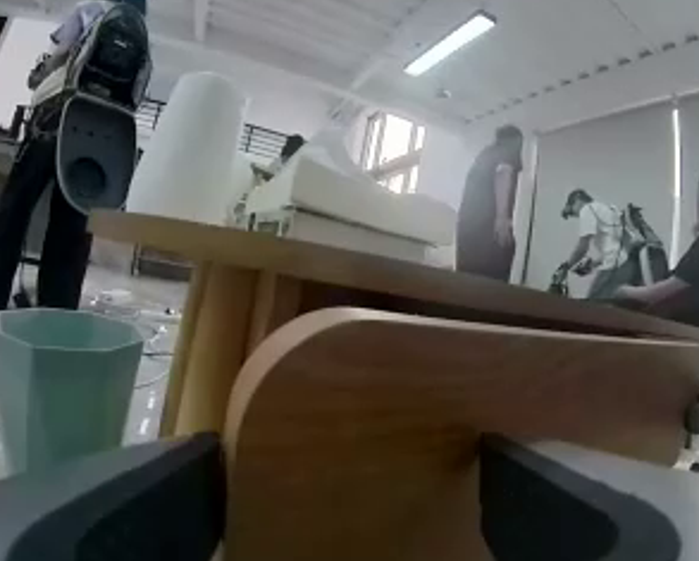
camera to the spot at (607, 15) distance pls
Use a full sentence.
The distance from the camera to the spot at (607, 15) is 223.0 centimetres.
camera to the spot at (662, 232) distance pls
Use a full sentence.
The distance from the camera to the spot at (662, 232) is 268.9 centimetres.
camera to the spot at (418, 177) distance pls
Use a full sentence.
The distance from the camera to the spot at (418, 177) is 590.1 centimetres.
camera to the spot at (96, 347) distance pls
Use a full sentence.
The distance from the camera to the spot at (96, 347) is 54.3 centimetres.
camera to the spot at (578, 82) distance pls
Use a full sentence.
The distance from the camera to the spot at (578, 82) is 332.4 centimetres.
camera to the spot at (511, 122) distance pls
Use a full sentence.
The distance from the camera to the spot at (511, 122) is 426.9 centimetres.
